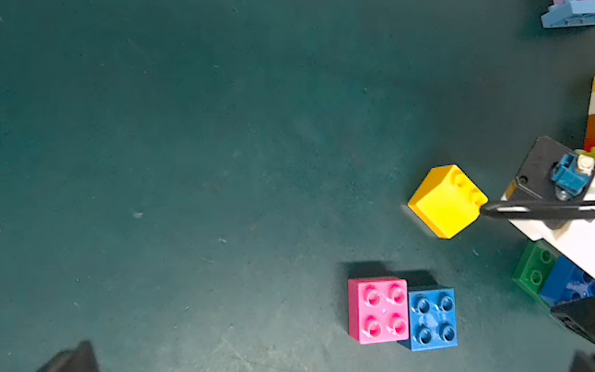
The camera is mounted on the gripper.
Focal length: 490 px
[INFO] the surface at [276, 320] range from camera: 30.3cm.
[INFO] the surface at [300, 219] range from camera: 30.9cm.
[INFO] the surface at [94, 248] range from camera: 28.3cm.
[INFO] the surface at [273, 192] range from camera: 30.5cm.
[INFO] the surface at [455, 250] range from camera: 33.1cm.
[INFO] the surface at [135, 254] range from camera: 28.7cm.
